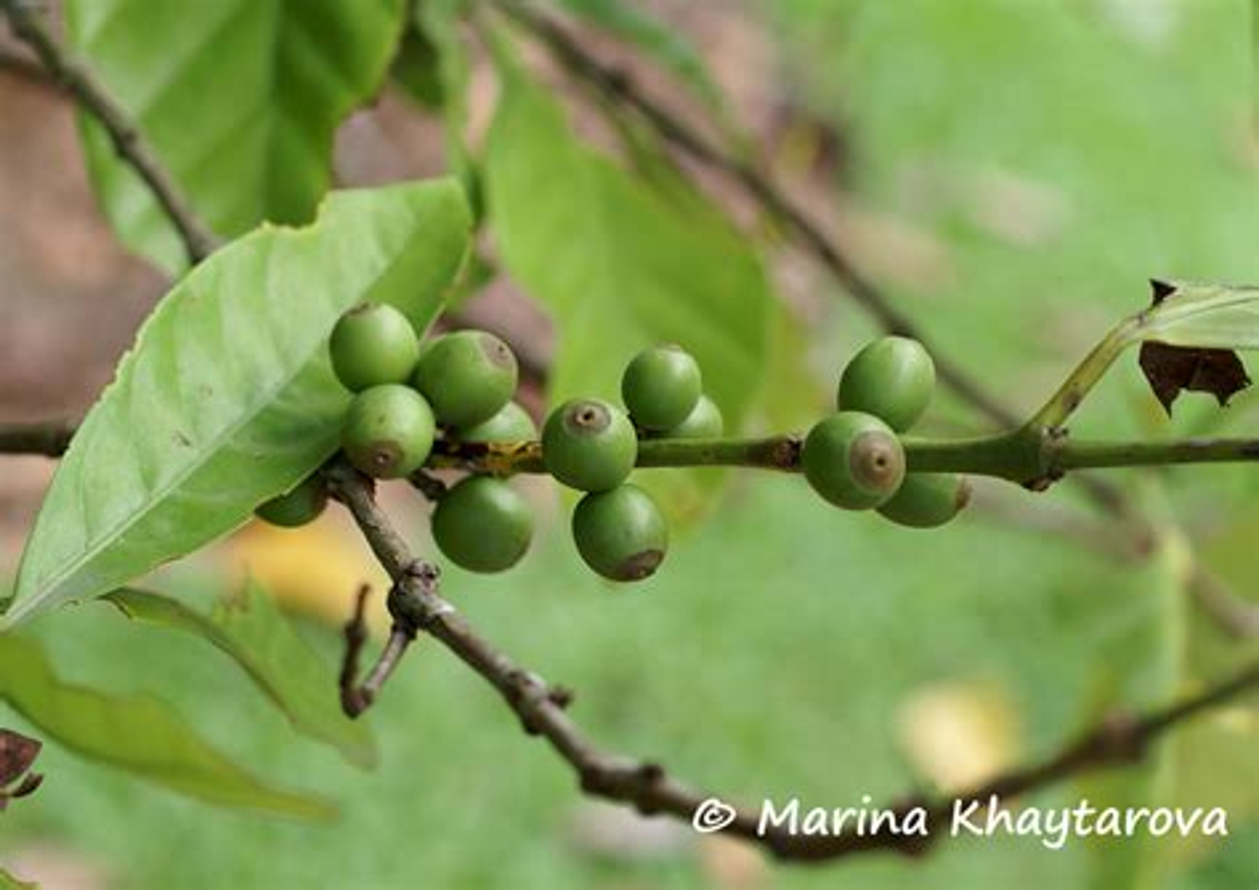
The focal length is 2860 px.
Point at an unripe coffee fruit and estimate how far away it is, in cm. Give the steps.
Position in the image: (888, 381)
Edges: (838, 397), (933, 367)
Size in the image = sqrt((933 - 838)^2 + (397 - 367)^2) = 100 px
Physical size: about 1.3 cm
Distance from the camera = focal length * physical size / size in the image = 2860 * 1.3 / 100 = 37.2 cm
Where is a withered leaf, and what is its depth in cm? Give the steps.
Position in the image: (1191, 373)
Edges: (1143, 367), (1249, 378)
Size in the image = sqrt((1249 - 1143)^2 + (378 - 367)^2) = 107 px
Physical size: about 1.4 cm
Distance from the camera = focal length * physical size / size in the image = 2860 * 1.4 / 107 = 37.4 cm
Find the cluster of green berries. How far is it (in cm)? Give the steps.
Position in the image: (487, 415)
Edges: (349, 410), (721, 431)
Size in the image = sqrt((721 - 349)^2 + (431 - 410)^2) = 373 px
Physical size: about 5.0 cm
Distance from the camera = focal length * physical size / size in the image = 2860 * 5.0 / 373 = 38.3 cm
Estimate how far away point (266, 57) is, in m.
0.542
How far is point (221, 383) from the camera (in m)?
0.421
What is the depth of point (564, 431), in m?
0.368
